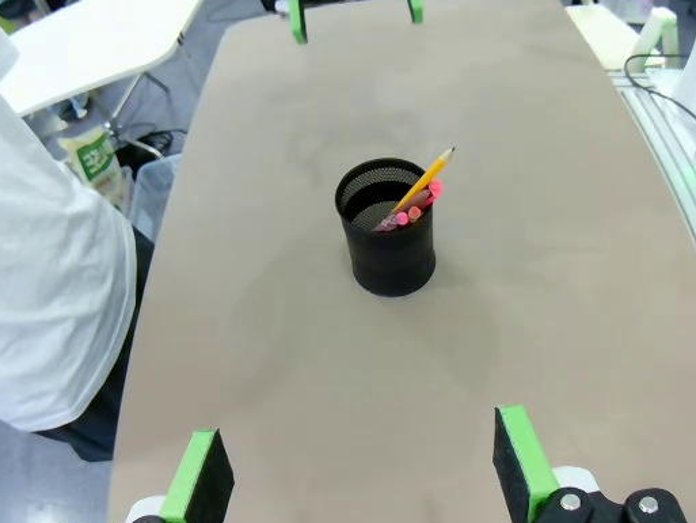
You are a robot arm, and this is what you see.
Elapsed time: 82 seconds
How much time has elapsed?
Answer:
82 seconds
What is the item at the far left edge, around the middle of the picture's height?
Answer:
It is part of a person wearing a white top.
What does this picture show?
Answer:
It shows a black mesh cup holding a yellow pencil and some pinkish-red sticks on a plain table, with green and black gripper fingers at the bottom edge.
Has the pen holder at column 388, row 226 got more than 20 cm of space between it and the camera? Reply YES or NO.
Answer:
YES.
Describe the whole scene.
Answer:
A grayish-beige table fills most of the view, with a black mesh cup of writing or drawing tools standing on it and green and black gripper fingers at the bottom. A person in a white top and dark trousers is partly visible on the left. Behind them are a white table, a plastic bin and some cables on the floor.
